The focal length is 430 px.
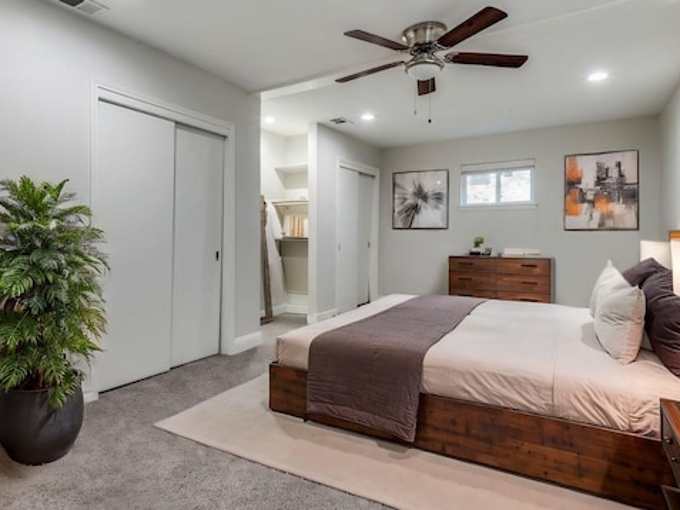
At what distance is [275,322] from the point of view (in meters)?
5.54

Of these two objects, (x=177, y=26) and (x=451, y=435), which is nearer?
(x=451, y=435)

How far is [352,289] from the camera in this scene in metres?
6.40

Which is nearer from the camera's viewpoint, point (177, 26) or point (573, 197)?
point (177, 26)

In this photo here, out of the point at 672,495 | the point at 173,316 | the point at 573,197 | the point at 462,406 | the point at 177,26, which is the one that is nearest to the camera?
the point at 672,495

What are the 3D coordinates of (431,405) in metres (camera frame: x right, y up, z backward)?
(0.46, -0.78, -2.29)

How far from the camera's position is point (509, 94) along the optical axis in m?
4.51

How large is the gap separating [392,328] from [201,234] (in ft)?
6.41

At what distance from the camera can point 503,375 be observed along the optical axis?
2.16 metres

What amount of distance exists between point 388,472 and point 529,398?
29.7 inches

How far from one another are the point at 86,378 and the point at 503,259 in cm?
491

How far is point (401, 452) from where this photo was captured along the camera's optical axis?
232cm

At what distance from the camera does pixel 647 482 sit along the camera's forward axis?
1.90 m

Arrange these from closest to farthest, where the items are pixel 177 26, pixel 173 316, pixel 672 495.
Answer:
pixel 672 495 → pixel 177 26 → pixel 173 316

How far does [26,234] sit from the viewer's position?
2033 mm

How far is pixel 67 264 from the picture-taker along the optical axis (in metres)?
2.10

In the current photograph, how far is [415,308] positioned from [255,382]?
1399mm

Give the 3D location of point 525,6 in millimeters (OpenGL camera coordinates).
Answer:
(1137, 1548, -2782)

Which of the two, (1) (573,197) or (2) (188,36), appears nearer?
(2) (188,36)

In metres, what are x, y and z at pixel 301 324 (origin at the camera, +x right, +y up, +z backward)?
(-0.51, -0.89, -5.50)

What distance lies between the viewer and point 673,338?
2.06 m

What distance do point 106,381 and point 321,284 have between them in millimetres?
3051

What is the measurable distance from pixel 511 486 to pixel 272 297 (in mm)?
4264
